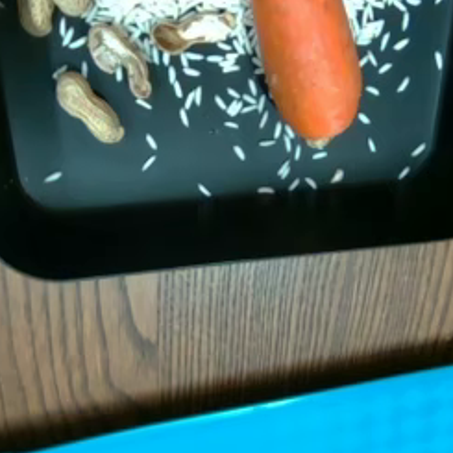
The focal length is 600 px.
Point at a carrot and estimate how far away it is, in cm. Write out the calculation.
Pixel: (302, 24)
Edges: (261, 45), (350, 27)
Size in pixels = sqrt((350 - 261)^2 + (45 - 27)^2) = 91 px
True size ≈ 2.9 cm
Depth = focal length * true size / size in pixels = 600 * 2.9 / 91 = 19.1 cm
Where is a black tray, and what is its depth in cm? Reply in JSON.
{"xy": [122, 219], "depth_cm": 22.9}
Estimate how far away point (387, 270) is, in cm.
27.1
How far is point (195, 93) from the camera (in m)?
0.216
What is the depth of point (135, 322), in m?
0.258
